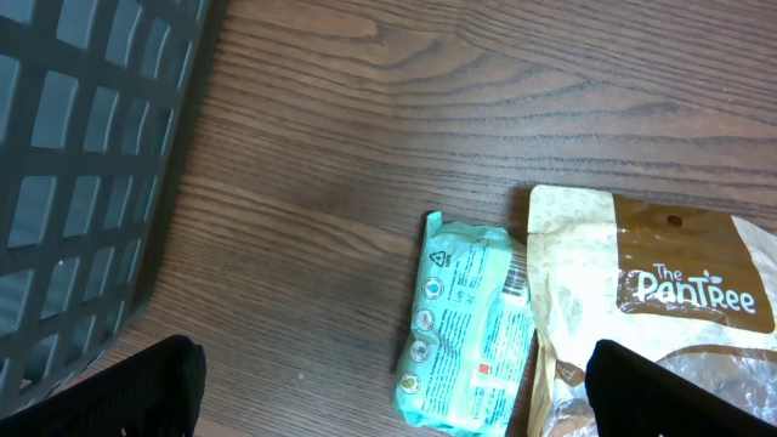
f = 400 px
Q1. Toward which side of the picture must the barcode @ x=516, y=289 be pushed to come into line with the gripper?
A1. left

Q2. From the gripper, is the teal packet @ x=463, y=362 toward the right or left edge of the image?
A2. right

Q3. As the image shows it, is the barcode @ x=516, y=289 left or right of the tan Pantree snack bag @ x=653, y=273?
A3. left

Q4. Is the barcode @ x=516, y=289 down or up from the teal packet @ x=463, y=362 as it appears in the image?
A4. up

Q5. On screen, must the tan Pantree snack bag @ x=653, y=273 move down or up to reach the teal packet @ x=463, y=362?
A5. down

